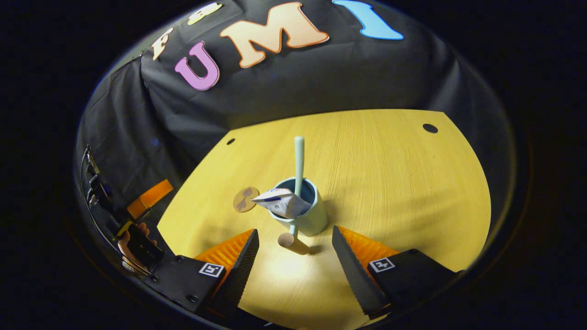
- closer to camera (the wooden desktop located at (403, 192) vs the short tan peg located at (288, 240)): The short tan peg
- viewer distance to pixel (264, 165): 17 inches
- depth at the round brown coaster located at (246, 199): 14 inches
